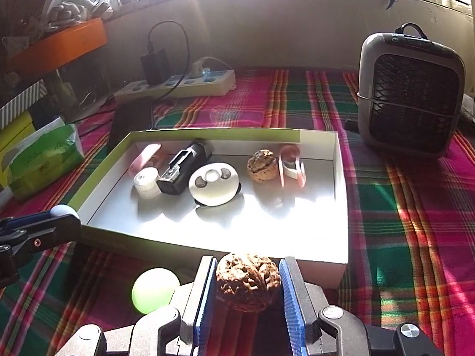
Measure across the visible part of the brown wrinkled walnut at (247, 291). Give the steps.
True size ≈ 2.7 cm
Edges: (247, 313), (249, 253)
Size in pixels = sqrt((249 - 247)^2 + (313 - 253)^2) = 60 px
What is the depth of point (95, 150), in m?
0.349
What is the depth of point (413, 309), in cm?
14.0
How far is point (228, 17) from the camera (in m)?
0.459
